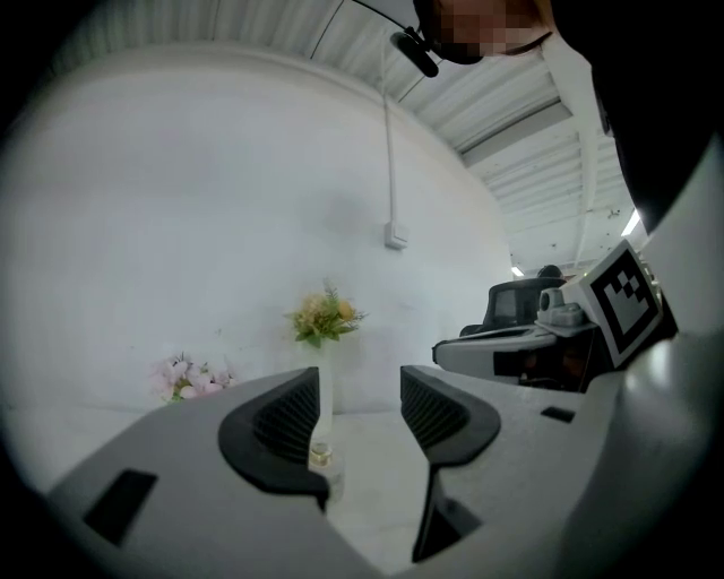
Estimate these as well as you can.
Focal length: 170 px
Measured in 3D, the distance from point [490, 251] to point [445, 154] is 3ft.
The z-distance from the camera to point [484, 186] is 5ft.
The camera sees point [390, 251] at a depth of 2ft.
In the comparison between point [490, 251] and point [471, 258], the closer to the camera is point [471, 258].
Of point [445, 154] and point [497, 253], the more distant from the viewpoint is point [497, 253].
